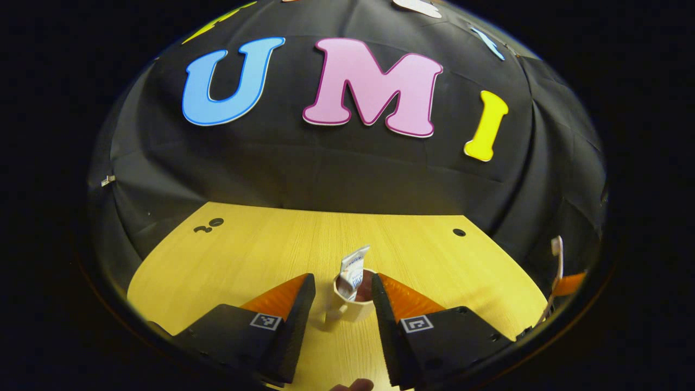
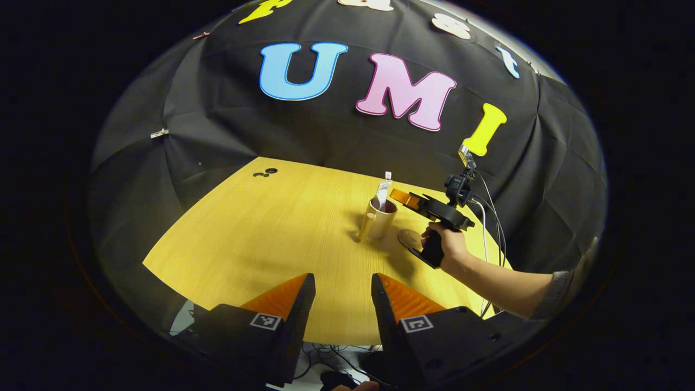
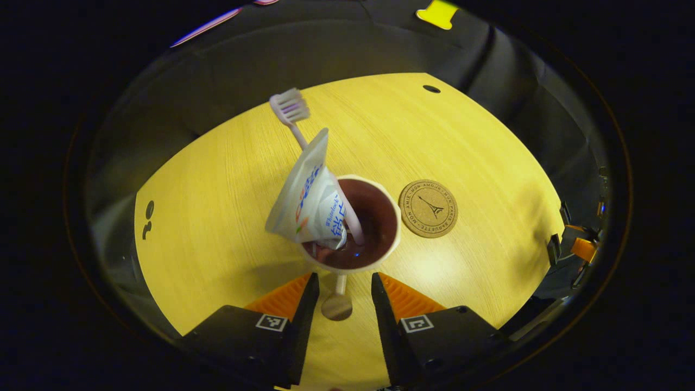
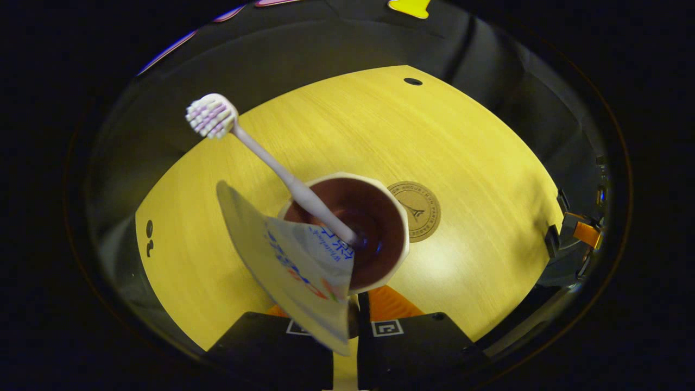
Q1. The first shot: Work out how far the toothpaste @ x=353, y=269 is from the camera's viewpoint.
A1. 22.0 cm.

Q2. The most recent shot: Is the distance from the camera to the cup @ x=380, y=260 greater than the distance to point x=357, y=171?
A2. No.

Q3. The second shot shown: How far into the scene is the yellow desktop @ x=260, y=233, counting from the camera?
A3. 38.7 cm.

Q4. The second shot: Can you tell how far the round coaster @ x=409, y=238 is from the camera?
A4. 48.2 cm.

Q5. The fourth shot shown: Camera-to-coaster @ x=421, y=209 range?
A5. 22.3 cm.

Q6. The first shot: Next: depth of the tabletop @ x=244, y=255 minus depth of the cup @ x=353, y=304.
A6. 14.9 cm.

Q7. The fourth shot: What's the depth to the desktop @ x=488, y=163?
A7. 25.1 cm.

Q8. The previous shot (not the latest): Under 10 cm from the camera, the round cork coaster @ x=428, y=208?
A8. No.

